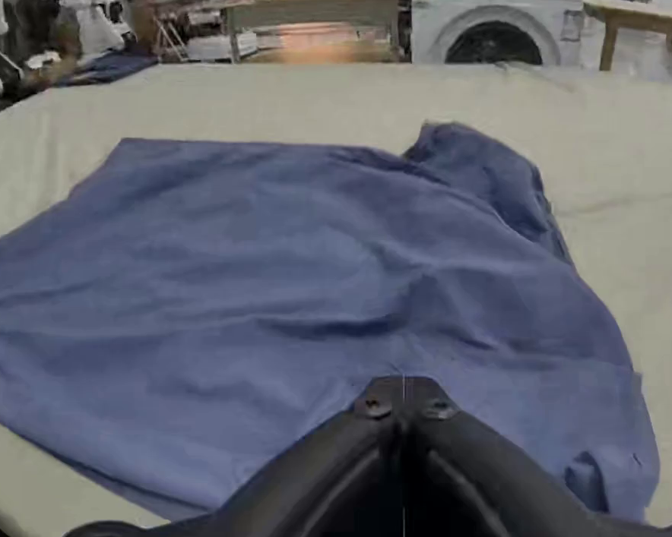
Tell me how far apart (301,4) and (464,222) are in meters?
1.415

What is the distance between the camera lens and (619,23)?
3.413 feet

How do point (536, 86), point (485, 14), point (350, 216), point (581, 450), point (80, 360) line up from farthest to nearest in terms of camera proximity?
1. point (485, 14)
2. point (536, 86)
3. point (350, 216)
4. point (80, 360)
5. point (581, 450)

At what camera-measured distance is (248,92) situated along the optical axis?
0.837m

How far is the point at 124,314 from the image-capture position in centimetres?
32.0

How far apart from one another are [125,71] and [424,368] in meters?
1.210

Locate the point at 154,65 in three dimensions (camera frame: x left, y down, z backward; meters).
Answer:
(0.602, -0.615, -1.210)

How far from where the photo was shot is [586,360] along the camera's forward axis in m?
0.242

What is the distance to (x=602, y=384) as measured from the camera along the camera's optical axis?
22.7 centimetres

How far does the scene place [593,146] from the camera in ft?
1.661

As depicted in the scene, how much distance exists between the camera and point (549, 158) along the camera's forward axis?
1.582 ft

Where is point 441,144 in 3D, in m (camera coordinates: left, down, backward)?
(-0.110, -0.130, -0.432)

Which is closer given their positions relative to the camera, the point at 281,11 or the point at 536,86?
the point at 536,86

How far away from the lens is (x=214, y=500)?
20.8cm

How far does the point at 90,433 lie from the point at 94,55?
4176 millimetres

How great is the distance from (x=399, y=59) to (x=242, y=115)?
1207 millimetres

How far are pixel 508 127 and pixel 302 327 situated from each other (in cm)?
45.7

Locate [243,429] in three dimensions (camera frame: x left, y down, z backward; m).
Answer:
(0.056, 0.096, -0.245)

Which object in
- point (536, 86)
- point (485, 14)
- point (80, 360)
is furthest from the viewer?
point (485, 14)

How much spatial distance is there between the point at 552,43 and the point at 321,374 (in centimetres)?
140.3

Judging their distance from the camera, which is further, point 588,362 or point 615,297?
point 615,297

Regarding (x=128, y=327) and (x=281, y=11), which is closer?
(x=128, y=327)

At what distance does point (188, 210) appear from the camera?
432mm
